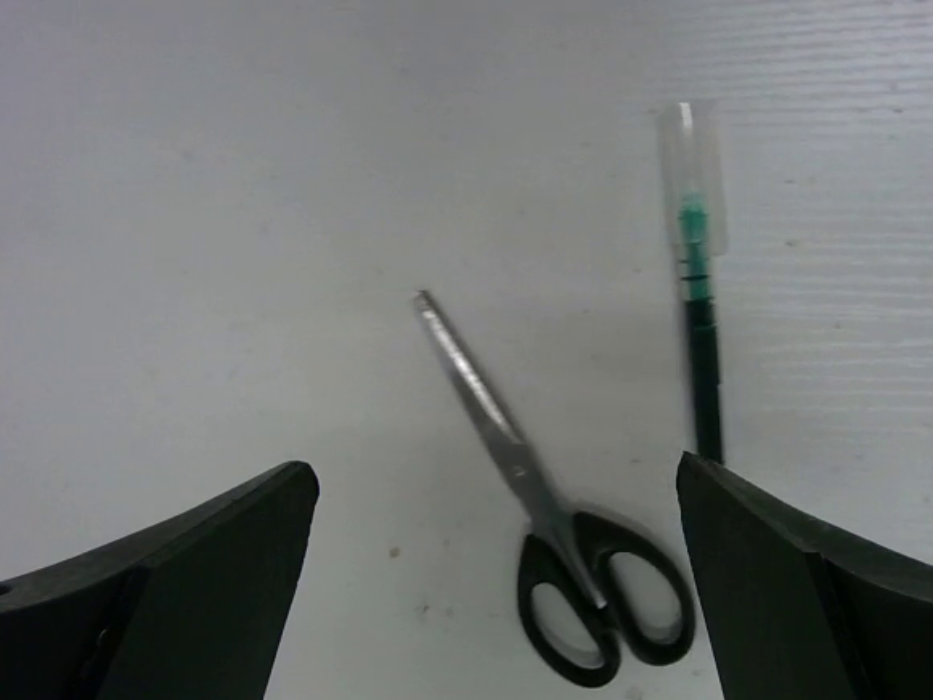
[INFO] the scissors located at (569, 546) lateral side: right
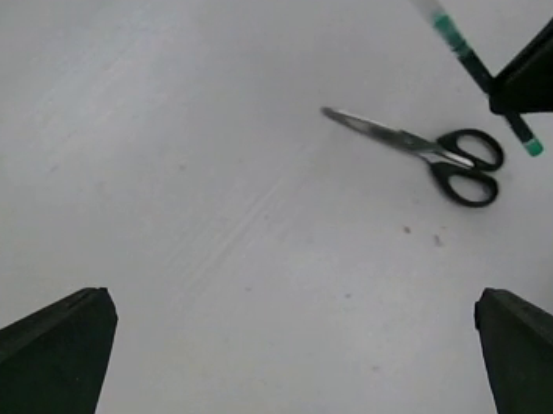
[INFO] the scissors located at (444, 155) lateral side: right
